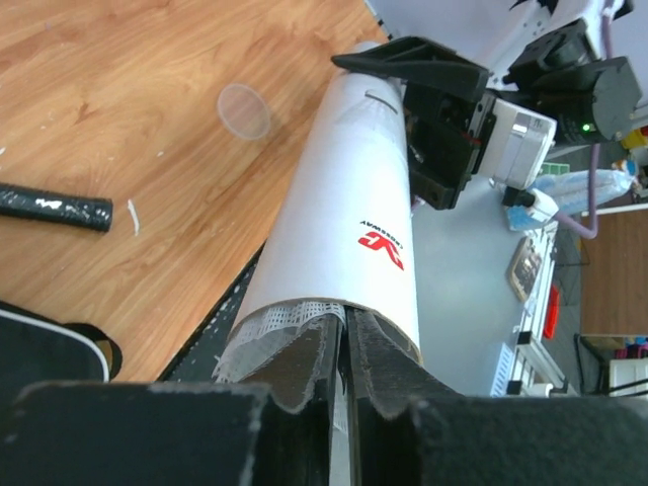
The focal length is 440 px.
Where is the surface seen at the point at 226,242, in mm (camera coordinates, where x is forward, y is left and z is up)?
(459, 100, 0)

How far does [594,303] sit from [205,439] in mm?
3709

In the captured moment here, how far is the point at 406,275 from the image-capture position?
15.5 centimetres

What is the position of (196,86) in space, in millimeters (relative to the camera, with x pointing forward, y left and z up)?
(476, 135, 168)

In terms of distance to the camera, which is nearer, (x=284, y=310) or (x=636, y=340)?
(x=284, y=310)

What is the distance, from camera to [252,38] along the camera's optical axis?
1.783ft

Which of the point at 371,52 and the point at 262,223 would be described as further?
the point at 262,223

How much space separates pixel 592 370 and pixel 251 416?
3832 millimetres

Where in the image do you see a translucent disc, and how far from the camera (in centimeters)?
(244, 110), 51.1 centimeters

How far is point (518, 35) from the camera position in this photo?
548 mm

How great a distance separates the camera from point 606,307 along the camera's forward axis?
9.951 feet

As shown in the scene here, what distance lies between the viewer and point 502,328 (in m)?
0.781

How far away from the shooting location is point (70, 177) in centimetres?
37.6

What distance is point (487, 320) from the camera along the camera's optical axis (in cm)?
75.1

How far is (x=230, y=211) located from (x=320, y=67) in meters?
0.274

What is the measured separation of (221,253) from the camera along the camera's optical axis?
0.452 meters

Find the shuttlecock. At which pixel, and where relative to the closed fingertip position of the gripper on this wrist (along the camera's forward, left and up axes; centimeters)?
(274,328), offset (-2.4, 2.0, -0.6)

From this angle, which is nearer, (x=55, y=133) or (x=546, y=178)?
(x=55, y=133)

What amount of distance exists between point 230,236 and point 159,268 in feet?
0.270
